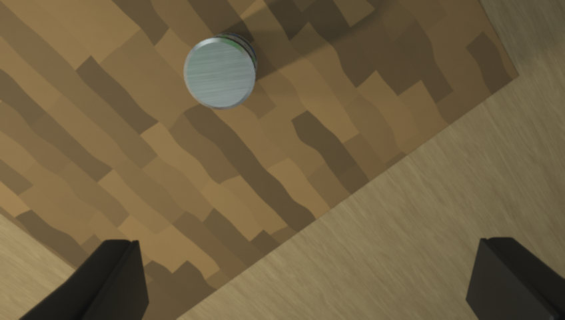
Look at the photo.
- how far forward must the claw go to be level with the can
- 28.9 cm
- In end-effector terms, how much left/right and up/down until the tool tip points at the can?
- 6.6 cm left; 2.0 cm up
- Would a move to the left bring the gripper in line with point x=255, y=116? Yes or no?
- yes
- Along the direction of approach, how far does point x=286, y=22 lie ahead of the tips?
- 40.0 cm
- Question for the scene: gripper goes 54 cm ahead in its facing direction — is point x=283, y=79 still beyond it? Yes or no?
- no
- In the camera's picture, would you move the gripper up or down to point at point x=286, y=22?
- up
